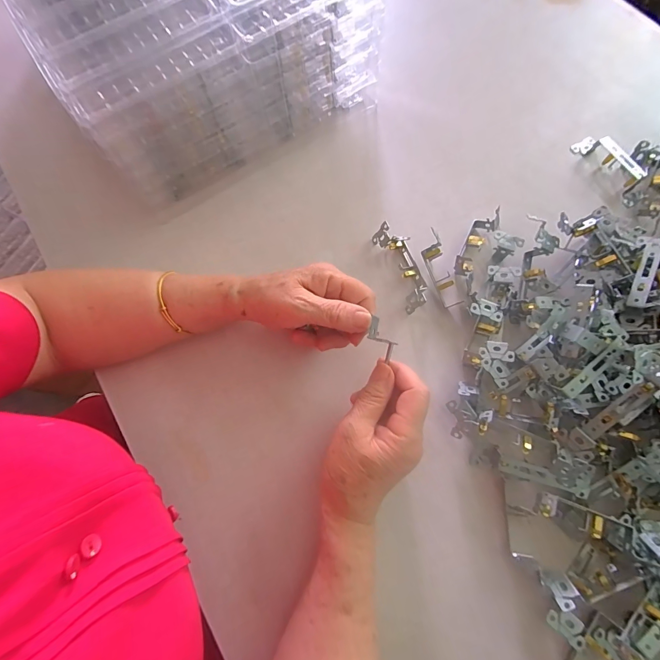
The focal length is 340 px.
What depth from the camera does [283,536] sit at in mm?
322

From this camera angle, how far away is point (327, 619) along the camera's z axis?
253 mm

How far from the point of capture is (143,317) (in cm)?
32.1

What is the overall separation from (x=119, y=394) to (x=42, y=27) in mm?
374

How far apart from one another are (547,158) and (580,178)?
0.048 m

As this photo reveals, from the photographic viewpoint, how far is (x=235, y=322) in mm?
364

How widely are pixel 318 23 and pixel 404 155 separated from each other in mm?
174

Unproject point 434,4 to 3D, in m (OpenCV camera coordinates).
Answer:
(0.166, -0.518, 0.536)

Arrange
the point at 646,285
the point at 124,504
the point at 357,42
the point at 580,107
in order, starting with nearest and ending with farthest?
the point at 124,504 < the point at 646,285 < the point at 357,42 < the point at 580,107

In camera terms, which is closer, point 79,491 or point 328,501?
point 79,491

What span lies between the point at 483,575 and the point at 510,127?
1.727 ft

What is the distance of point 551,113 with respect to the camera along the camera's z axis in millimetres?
461

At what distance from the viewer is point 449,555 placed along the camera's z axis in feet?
1.018

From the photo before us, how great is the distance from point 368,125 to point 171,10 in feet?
0.820

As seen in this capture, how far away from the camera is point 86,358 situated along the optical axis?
33.7 cm

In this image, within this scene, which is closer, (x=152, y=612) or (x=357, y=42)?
(x=152, y=612)

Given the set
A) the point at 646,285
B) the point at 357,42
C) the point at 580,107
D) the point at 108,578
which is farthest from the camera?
the point at 580,107

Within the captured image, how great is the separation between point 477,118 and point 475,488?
462 mm

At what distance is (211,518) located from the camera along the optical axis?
1.075ft

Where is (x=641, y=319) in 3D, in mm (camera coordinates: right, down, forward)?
(307, -10, 334)

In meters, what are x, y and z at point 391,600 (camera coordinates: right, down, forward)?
(0.054, 0.238, 0.298)

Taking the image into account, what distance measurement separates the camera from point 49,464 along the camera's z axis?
21.2cm

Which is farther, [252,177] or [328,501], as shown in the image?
[252,177]
